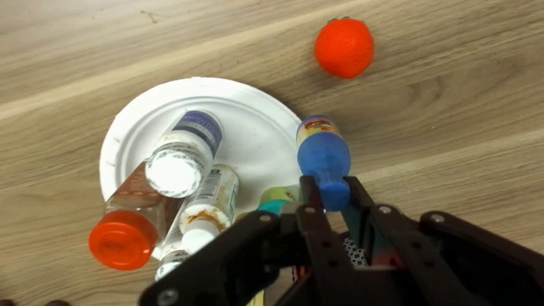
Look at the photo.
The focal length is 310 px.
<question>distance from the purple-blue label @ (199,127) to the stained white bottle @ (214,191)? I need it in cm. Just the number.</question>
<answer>5.5</answer>
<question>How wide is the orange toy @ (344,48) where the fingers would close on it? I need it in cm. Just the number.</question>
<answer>4.4</answer>
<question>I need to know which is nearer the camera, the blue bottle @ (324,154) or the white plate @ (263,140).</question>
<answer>blue bottle</answer>
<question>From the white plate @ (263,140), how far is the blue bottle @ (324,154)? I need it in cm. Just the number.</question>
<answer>11.7</answer>
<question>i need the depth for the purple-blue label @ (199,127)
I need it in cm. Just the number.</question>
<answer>24.9</answer>
